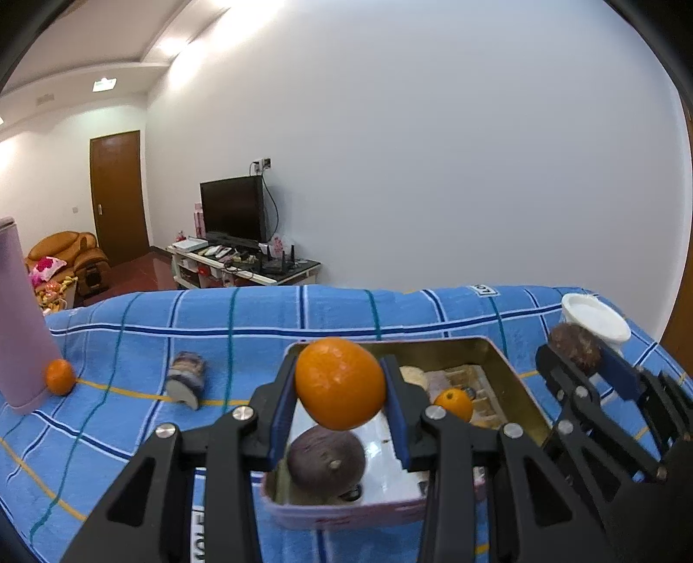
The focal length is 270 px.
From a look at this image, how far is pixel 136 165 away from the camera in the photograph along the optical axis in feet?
9.383

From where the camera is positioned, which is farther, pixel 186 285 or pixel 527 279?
pixel 186 285

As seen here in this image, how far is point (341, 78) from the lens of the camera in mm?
1064

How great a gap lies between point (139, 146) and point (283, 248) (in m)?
3.665

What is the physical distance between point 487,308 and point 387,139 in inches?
43.90

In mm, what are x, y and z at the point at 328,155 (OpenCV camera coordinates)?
(-54, -771, 1300)

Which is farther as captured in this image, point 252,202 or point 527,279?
point 252,202

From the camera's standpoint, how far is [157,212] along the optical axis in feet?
9.790

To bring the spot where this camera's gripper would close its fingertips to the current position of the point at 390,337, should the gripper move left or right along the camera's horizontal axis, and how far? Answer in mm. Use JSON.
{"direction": "right", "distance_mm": 55}

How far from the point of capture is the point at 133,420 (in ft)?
0.581

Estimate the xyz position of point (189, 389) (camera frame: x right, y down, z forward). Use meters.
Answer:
(-0.134, 0.083, 0.201)

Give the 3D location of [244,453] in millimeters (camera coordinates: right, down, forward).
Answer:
(-26, 44, 62)

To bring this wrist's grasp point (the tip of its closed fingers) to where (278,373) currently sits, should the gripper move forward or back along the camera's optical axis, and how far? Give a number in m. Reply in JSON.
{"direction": "back", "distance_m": 0.032}

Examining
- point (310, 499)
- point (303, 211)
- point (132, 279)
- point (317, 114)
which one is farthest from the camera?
point (132, 279)

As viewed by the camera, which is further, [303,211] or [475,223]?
[303,211]

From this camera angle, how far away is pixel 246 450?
2.47 inches

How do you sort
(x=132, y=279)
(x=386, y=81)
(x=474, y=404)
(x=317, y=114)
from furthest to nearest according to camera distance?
(x=132, y=279) → (x=317, y=114) → (x=386, y=81) → (x=474, y=404)

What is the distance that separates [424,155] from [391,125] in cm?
22.3

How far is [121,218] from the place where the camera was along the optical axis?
290.9 cm

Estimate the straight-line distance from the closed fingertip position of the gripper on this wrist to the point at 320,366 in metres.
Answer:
0.036

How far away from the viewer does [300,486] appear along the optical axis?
132 mm

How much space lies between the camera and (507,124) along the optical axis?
0.752 metres

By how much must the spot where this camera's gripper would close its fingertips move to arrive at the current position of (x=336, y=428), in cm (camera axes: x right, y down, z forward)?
(0.0, 1.6, -3.8)

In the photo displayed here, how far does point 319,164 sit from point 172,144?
229.6 centimetres

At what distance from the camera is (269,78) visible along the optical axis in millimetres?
1297

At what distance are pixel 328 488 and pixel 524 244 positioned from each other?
3.825 ft

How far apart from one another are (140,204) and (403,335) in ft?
14.944
